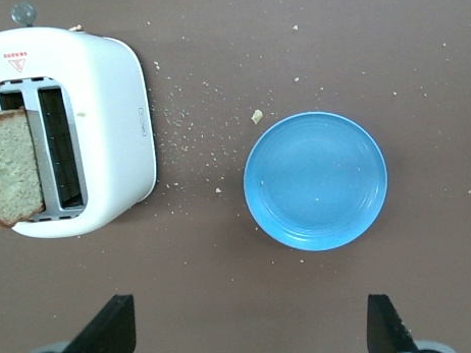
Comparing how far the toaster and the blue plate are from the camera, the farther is the blue plate.
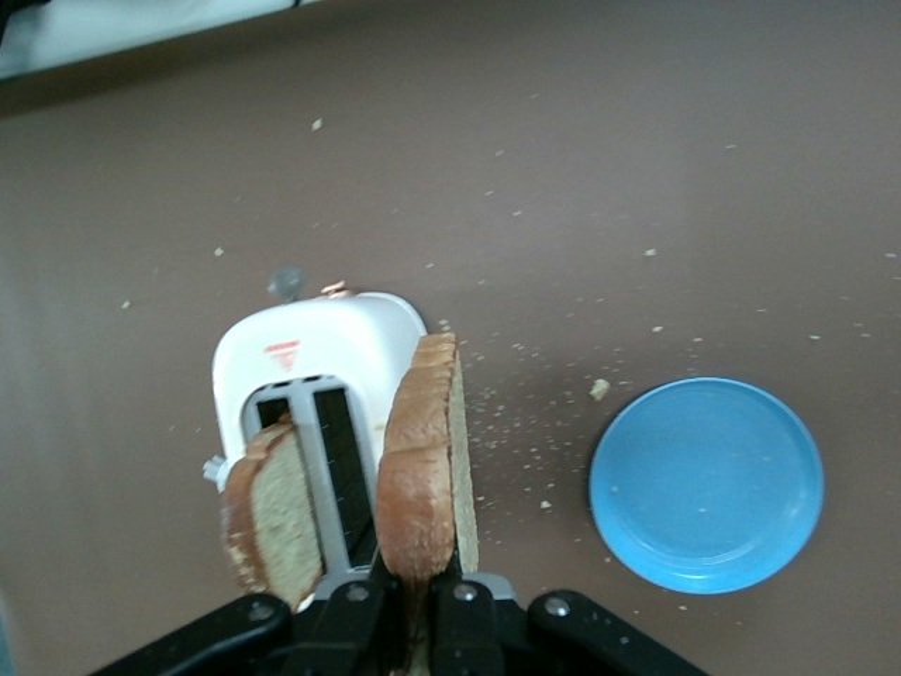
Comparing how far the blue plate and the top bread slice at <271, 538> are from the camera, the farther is the blue plate.
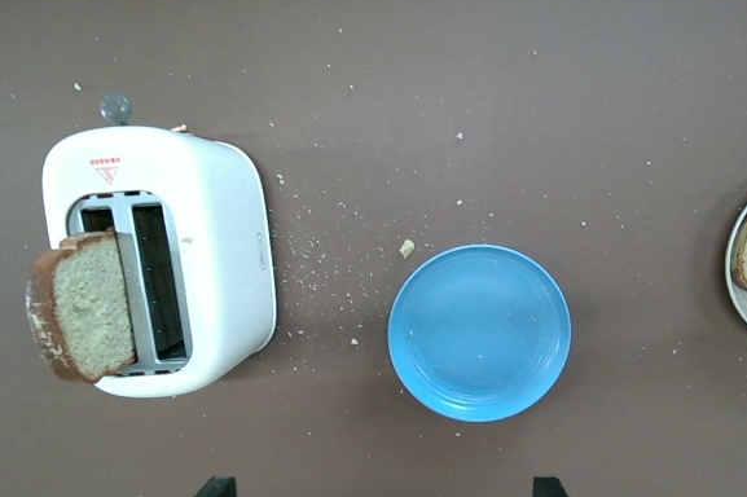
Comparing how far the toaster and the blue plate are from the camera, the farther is the blue plate.
